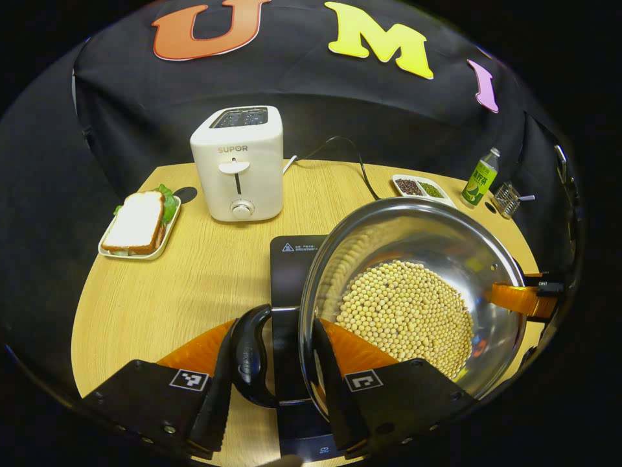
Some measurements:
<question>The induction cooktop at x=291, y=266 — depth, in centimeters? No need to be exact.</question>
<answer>Around 21 centimeters.</answer>
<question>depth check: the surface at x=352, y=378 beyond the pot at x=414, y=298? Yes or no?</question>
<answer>no</answer>
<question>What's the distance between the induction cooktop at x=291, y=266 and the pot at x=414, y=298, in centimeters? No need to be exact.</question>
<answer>I'd say 14 centimeters.</answer>
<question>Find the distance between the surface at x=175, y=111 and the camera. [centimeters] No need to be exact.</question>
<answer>The camera is 33 centimeters from the surface at x=175, y=111.</answer>
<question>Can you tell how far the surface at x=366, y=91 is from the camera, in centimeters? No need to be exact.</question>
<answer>It's about 40 centimeters away.</answer>
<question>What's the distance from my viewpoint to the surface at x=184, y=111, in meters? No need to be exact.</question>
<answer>0.34 meters or so.</answer>
